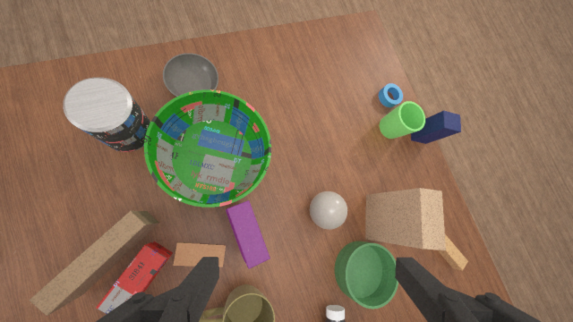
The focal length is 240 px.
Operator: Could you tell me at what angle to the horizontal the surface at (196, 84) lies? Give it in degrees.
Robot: 0°.
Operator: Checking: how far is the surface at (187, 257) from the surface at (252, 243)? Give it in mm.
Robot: 137 millimeters.
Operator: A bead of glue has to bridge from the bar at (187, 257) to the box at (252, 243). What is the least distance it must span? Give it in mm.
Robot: 18 millimeters.
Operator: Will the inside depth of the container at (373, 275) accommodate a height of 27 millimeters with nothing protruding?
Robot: Yes.
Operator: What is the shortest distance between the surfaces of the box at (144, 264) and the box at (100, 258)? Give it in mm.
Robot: 15 millimeters.
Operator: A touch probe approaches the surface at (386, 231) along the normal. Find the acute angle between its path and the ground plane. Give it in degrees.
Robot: 0°.
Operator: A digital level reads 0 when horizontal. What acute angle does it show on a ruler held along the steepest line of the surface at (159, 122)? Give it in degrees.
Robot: 83°.
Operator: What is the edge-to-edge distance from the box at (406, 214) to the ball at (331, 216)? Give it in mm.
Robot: 64 millimeters.
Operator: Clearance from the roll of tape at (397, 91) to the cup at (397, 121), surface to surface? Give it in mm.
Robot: 21 millimeters.
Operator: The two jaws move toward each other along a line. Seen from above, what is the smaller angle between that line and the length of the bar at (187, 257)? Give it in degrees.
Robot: 5°.
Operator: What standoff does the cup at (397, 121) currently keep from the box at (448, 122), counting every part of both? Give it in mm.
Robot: 25 millimeters.
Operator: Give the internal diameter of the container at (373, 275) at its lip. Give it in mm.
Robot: 97 millimeters.
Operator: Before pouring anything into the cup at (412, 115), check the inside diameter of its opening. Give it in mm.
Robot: 55 millimeters.
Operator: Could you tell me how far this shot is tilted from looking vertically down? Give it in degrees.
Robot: 19°.
